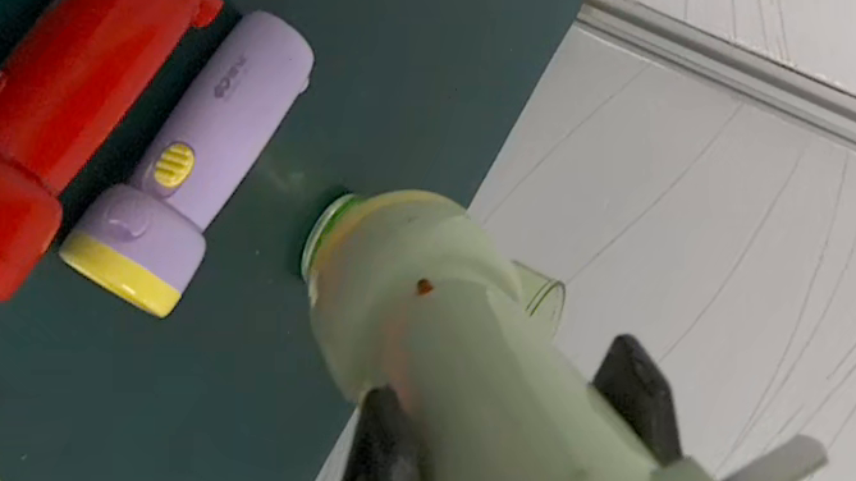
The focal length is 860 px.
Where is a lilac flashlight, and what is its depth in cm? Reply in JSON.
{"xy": [132, 242], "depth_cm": 31.5}
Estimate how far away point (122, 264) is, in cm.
31.5
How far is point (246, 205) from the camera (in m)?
0.430
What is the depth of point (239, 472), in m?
0.535
